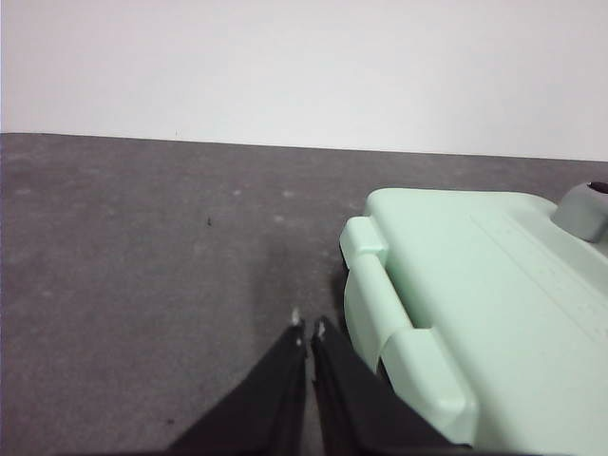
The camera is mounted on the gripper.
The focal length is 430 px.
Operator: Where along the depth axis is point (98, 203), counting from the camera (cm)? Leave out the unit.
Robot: 46.9
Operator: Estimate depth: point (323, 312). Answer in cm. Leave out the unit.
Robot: 34.4
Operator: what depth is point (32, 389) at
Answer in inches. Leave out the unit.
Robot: 10.0
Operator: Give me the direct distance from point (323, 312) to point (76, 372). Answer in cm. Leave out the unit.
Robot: 17.4
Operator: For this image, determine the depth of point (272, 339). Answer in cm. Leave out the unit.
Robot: 31.1
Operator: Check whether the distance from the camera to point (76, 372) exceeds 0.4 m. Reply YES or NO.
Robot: NO.
